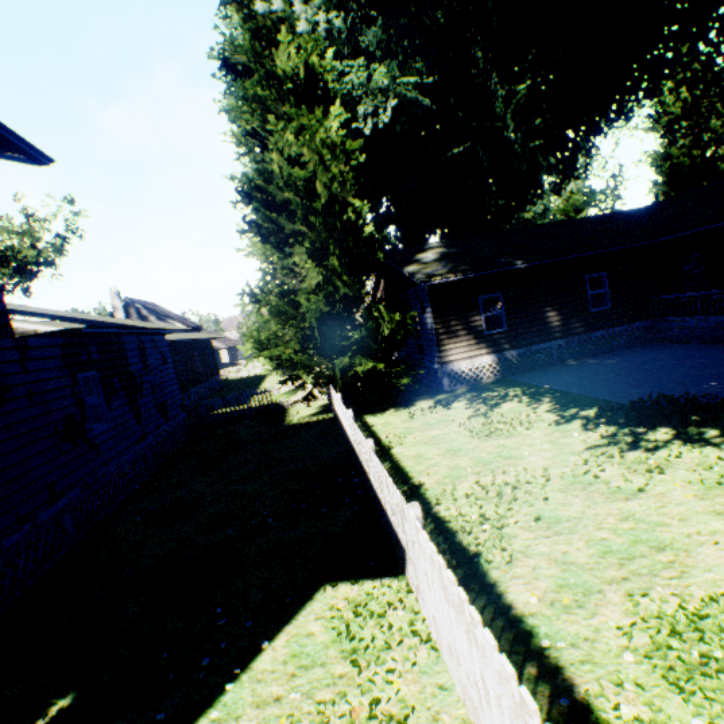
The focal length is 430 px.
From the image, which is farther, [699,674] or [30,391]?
[30,391]

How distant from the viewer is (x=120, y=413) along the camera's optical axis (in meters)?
13.0

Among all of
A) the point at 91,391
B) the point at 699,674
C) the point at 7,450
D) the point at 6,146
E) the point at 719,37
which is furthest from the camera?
the point at 91,391

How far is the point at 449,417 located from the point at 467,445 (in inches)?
118

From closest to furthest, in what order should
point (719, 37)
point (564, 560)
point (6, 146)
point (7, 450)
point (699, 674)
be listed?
1. point (699, 674)
2. point (564, 560)
3. point (7, 450)
4. point (6, 146)
5. point (719, 37)

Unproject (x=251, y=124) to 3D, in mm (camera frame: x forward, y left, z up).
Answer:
(15741, 3861, 8439)

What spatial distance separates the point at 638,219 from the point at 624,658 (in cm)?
2300

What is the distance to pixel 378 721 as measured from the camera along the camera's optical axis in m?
3.74

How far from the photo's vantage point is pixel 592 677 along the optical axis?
3.70m

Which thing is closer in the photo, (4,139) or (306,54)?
(4,139)

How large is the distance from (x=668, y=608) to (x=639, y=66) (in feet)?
41.4

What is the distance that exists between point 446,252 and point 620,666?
17765 millimetres

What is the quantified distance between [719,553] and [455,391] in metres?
12.4

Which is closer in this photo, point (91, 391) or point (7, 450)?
point (7, 450)

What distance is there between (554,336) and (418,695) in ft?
54.7

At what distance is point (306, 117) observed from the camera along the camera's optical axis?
13572 millimetres

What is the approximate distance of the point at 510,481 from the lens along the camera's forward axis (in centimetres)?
796

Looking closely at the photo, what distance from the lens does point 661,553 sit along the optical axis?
5.07 metres

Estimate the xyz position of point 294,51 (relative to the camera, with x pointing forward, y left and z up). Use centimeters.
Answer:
(1439, 214, 1012)

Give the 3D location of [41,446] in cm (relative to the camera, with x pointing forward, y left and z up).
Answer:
(906, 640, -171)

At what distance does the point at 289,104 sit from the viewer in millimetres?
14831

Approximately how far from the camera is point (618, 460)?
25.1ft

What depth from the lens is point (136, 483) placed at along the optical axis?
1312 centimetres
